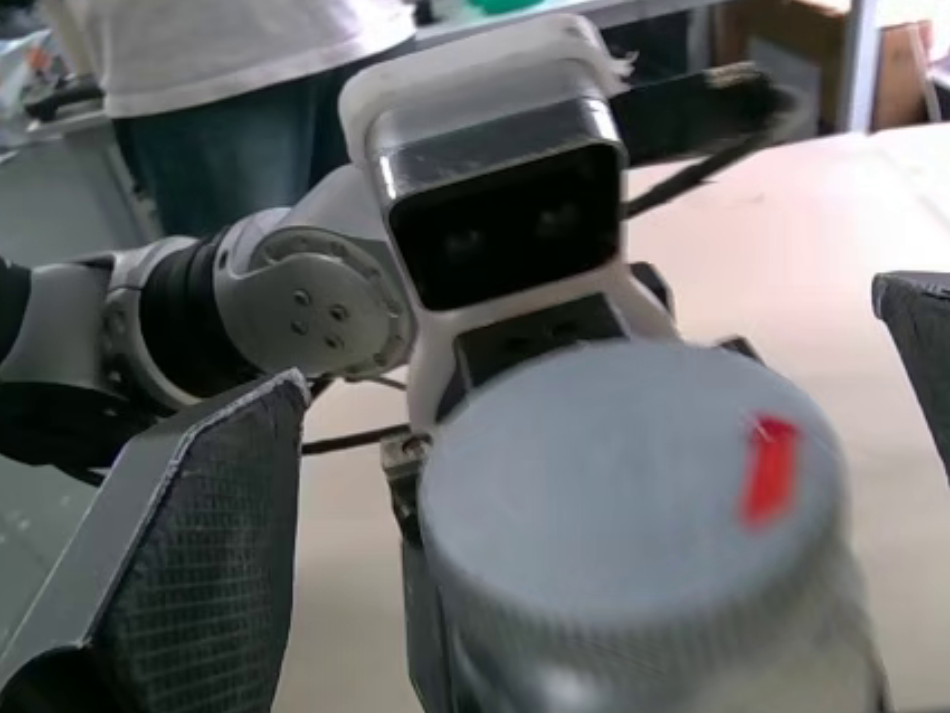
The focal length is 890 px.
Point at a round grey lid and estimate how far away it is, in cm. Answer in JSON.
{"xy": [629, 501], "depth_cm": 9.1}
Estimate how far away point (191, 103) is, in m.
0.970
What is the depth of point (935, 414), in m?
0.091
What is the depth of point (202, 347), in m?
0.295
